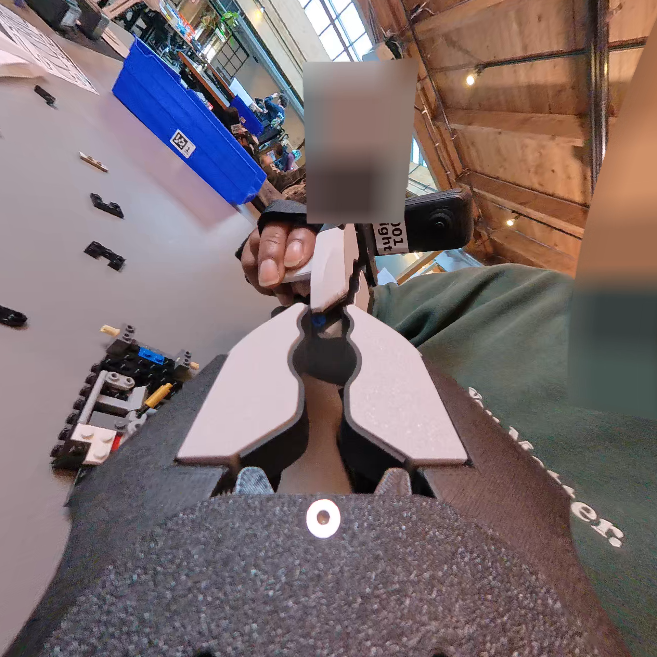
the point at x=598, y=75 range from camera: 225 centimeters
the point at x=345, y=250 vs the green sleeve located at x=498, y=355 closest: the point at x=345, y=250
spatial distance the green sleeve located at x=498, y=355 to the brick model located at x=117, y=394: 35 centimeters
